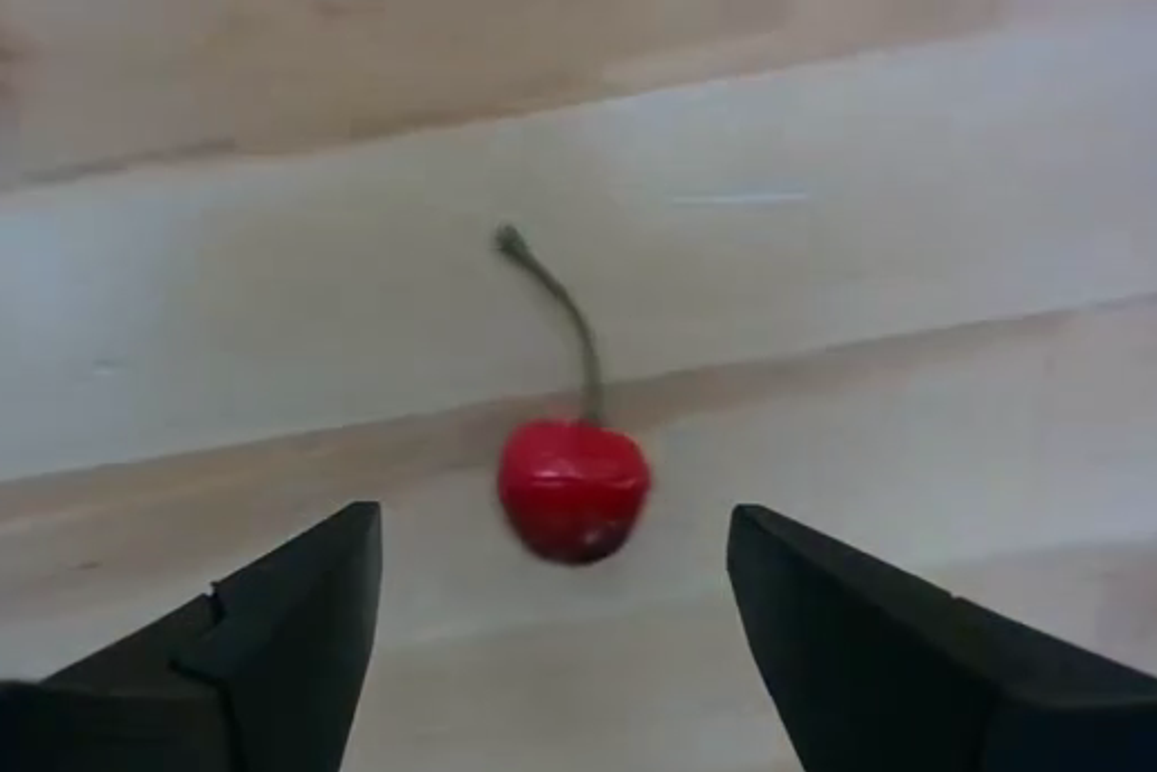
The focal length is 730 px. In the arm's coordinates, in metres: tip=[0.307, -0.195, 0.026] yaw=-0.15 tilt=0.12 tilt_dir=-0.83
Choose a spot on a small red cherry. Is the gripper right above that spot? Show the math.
Small red cherry: at (574, 488)
Spot straight below the gripper: (546, 494)
Offset right in the image ≈ 0.004 m
Offset up in the image ≈ 0.001 m
Image right, in the arm's axes = (cos(yaw), sin(yaw)) = (cos(-0.15), sin(-0.15)) = (0.989, -0.149)
Image up, in the arm's axes = (-sin(yaw), cos(yaw)) = (0.149, 0.989)
Move = offset right × image right + offset up × image up = 0.004 × (0.989, -0.149) + 0.001 × (0.149, 0.989) = (0.004, 0.000) m
Goal = tip + move = (0.307, -0.195) + (0.004, 0.000) = (0.311, -0.195) m
Length of the move = √(0.004² + 0.000²) = 0.004 m
Lined up (within 0.02 m)? 0.004 < 0.02, so yes
